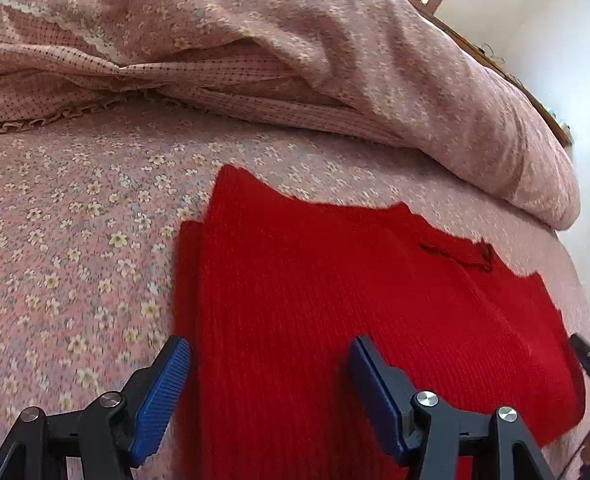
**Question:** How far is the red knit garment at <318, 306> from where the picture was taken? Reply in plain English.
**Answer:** The camera is 13.6 centimeters from the red knit garment at <318, 306>.

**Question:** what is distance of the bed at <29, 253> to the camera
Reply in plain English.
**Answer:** The bed at <29, 253> sits about 12.0 centimeters away.

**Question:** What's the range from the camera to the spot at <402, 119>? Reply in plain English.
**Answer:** Approximately 24.9 centimeters.

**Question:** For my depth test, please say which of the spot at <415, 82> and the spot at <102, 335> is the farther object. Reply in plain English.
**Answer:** The spot at <415, 82>, I'd say.

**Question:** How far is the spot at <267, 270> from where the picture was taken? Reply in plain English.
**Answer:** It's roughly 14.3 centimeters from the lens.

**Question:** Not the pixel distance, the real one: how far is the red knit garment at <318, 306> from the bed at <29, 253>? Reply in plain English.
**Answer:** They're about 16.7 centimeters apart.

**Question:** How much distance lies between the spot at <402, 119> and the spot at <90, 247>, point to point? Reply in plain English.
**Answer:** Roughly 27.0 centimeters.

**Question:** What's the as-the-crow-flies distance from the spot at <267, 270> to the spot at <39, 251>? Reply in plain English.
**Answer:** Estimated: 13.6 centimeters.

